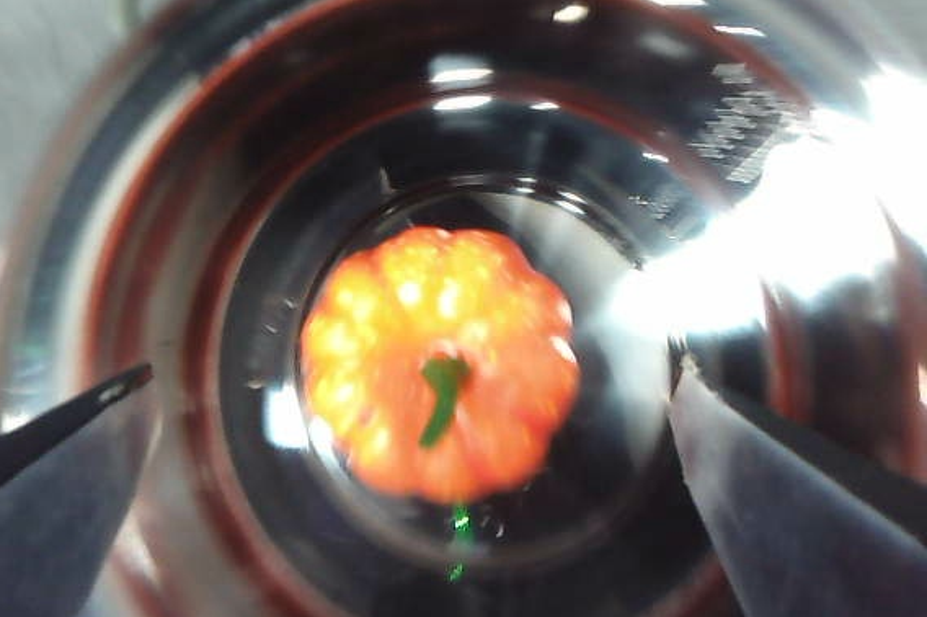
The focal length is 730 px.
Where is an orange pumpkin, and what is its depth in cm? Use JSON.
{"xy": [443, 371], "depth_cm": 19.1}
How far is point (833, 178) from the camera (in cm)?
19.7
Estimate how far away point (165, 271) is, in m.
0.206
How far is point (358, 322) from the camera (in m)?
0.201
